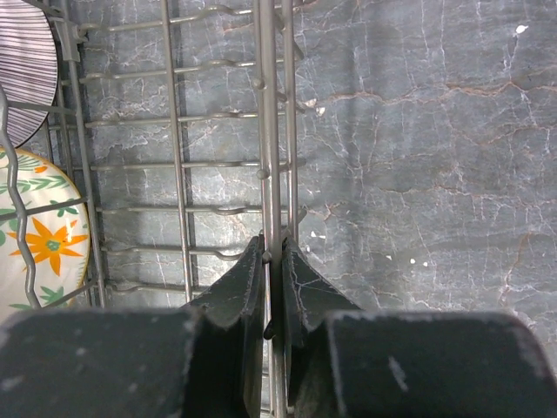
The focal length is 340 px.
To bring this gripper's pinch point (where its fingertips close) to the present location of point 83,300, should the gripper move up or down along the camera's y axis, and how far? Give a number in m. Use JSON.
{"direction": "down", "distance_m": 0.051}

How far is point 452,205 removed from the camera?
0.190 meters

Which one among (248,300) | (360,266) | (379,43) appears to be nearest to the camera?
(248,300)

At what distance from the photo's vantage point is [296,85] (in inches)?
7.78

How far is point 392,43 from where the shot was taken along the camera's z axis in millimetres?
183

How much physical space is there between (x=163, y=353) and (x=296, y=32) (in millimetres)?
199

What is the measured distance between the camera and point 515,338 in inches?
1.31

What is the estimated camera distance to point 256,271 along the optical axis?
103 millimetres

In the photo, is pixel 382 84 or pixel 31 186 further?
pixel 31 186

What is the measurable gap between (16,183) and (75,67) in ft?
0.277

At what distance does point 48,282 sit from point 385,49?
0.255 meters

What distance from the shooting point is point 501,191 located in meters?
0.183

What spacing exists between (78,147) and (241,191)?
123mm

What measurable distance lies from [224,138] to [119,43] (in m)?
0.093

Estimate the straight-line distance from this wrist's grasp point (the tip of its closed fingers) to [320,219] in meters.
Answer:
0.066

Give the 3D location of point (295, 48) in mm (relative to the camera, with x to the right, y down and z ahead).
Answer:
(10, -91, 191)

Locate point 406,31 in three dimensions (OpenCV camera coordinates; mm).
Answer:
(69, -95, 180)

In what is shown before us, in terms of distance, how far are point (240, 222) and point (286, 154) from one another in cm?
5.4

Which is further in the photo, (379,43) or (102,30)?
(102,30)

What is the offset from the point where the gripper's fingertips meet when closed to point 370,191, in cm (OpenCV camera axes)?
(5.6, -2.8, 4.9)

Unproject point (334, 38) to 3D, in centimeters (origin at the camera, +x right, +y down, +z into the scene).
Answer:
(3.1, -9.6, 18.9)

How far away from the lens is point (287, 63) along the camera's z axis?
181mm

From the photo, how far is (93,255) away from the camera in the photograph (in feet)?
0.814

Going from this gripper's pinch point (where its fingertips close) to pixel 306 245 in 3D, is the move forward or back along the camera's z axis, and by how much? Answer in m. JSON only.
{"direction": "forward", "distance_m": 0.063}

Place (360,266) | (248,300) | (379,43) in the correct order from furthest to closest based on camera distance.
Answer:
1. (360,266)
2. (379,43)
3. (248,300)

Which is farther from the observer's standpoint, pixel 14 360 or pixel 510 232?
pixel 510 232

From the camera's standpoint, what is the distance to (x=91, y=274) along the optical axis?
251 mm
